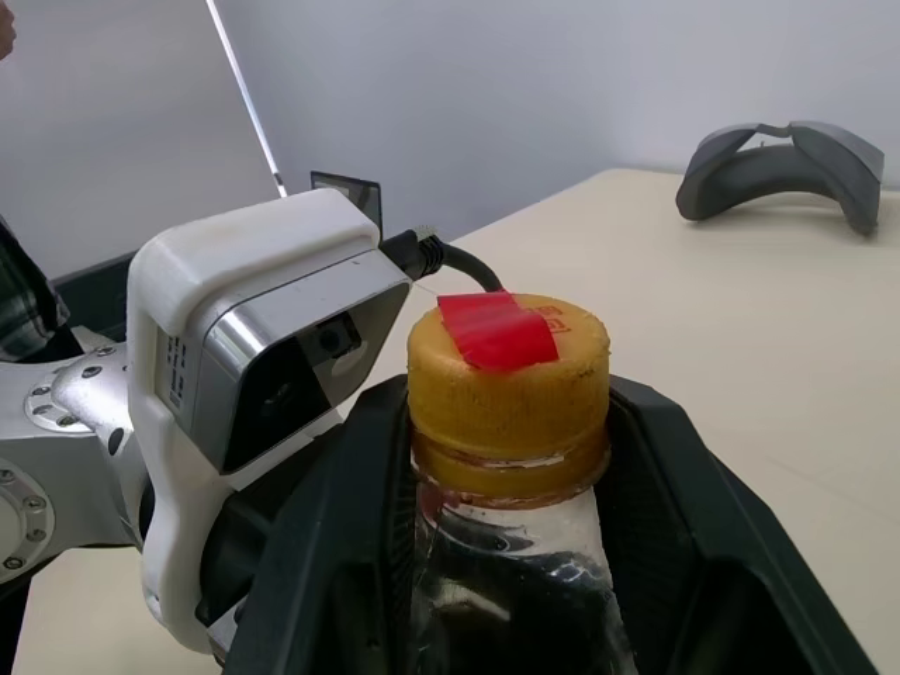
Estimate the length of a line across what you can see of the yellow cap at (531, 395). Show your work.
Actual span ≈ 2.6 cm
Edge pixels: (409, 395), (608, 395)
Span in pixels = 608 − 409 = 199 px
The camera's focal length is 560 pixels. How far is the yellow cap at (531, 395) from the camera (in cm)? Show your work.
Depth = focal length × actual span ÷ span in pixels = 560 × 2.6 ÷ 199 = 7.3 cm
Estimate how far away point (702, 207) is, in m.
0.538
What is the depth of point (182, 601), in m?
0.132
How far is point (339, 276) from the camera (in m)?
0.102
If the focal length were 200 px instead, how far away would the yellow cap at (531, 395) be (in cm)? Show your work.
Depth = focal length × actual span ÷ span in pixels = 200 × 2.6 ÷ 199 = 2.6 cm
